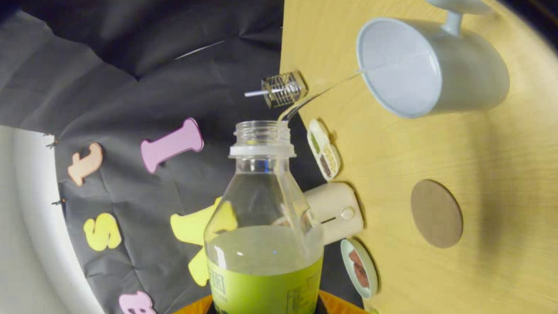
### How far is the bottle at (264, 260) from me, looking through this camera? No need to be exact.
It's roughly 0.08 m from the lens.

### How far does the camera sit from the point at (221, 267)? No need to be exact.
Estimated at 0.09 m.

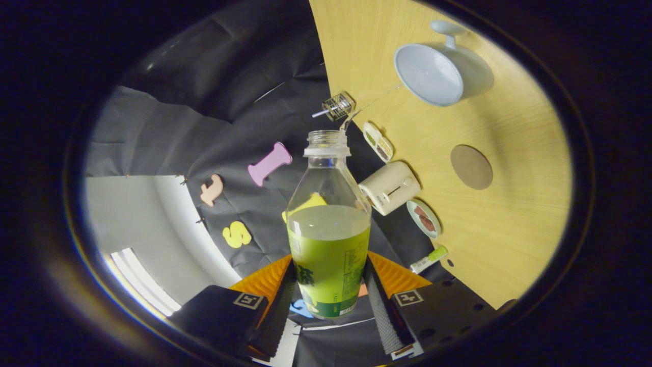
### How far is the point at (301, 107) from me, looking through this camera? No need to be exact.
It's roughly 0.82 m from the lens.

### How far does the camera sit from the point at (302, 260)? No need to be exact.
Estimated at 0.10 m.

